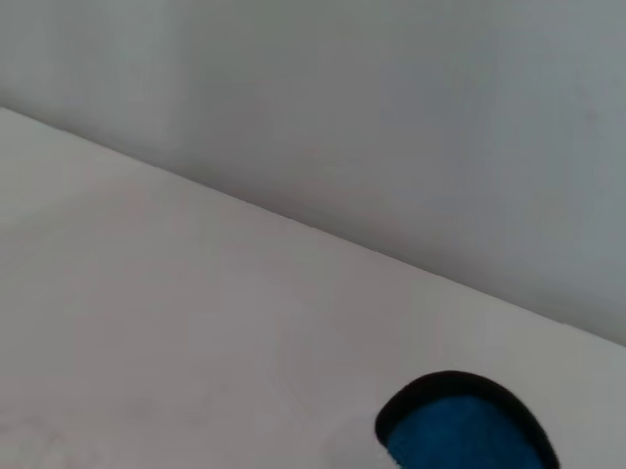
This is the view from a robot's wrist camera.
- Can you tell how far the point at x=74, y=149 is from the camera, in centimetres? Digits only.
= 61.7
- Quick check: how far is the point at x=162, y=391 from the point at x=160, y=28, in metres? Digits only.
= 0.328
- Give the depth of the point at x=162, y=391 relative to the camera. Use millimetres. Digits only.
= 346
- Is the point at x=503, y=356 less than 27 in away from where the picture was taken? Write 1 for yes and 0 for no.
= 1
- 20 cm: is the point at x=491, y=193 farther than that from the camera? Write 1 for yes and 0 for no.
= 1
